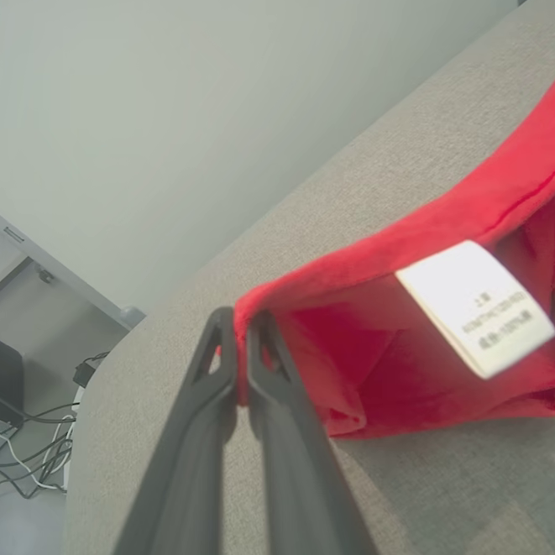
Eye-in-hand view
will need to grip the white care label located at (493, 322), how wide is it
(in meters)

0.029 m

